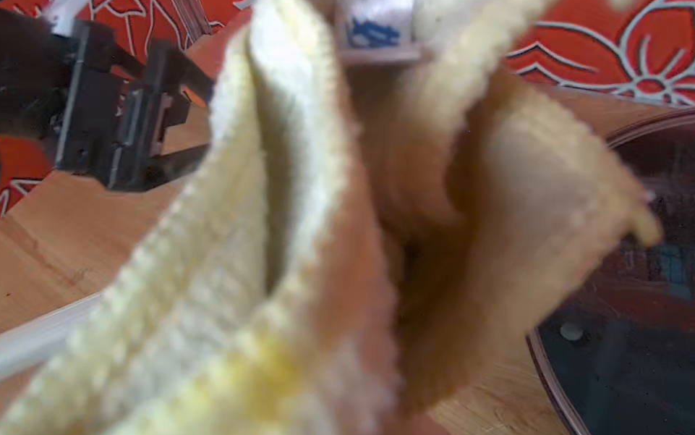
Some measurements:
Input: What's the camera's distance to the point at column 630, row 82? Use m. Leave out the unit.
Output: 0.546
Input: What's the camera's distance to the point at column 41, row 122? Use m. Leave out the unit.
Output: 0.235
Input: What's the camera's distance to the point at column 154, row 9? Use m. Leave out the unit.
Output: 0.819
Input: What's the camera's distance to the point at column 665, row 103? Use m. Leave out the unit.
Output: 0.543
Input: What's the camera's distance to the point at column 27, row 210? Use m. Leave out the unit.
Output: 0.666
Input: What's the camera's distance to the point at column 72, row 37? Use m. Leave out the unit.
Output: 0.231
